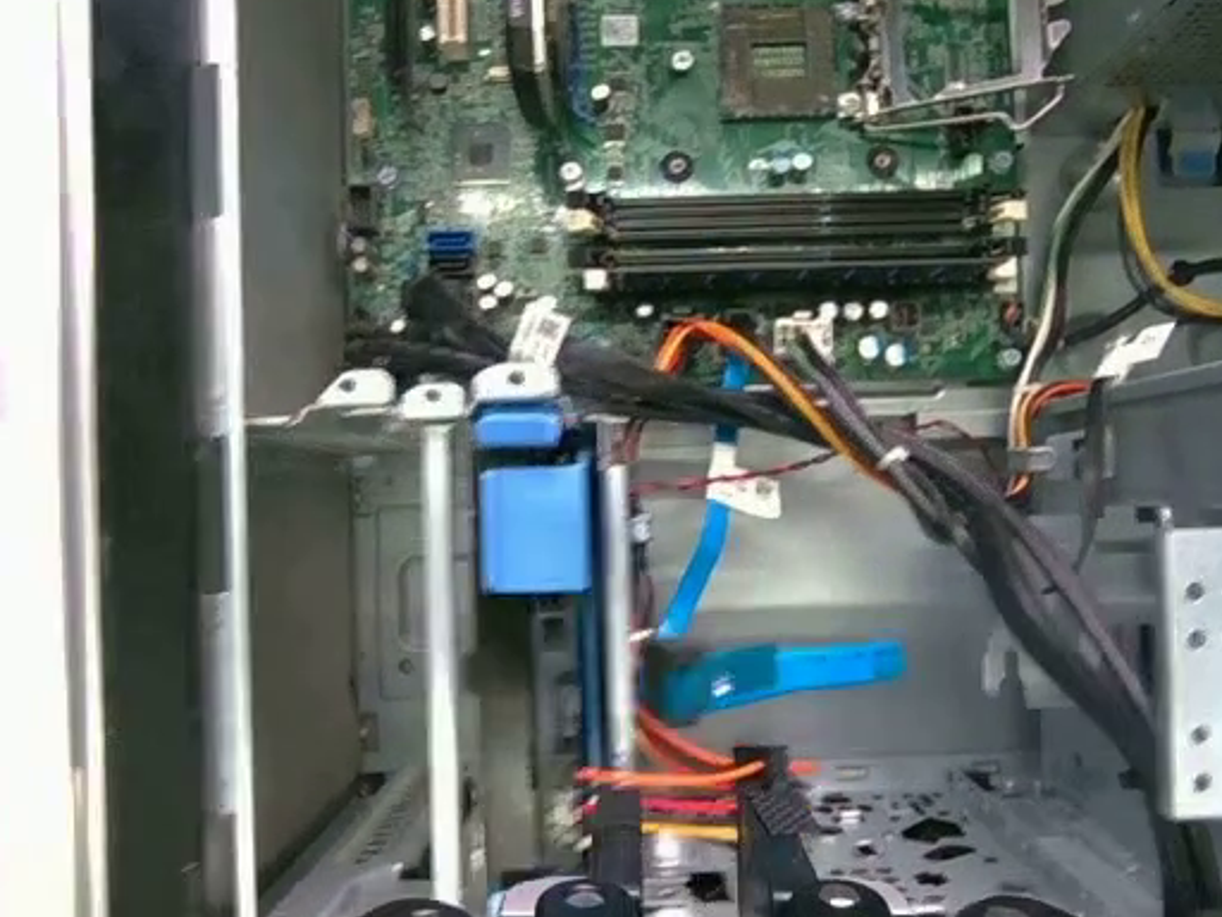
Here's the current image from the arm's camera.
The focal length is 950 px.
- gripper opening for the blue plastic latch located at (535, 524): 2.3 cm.
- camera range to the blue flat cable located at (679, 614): 28.9 cm.
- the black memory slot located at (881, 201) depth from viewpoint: 33.5 cm.
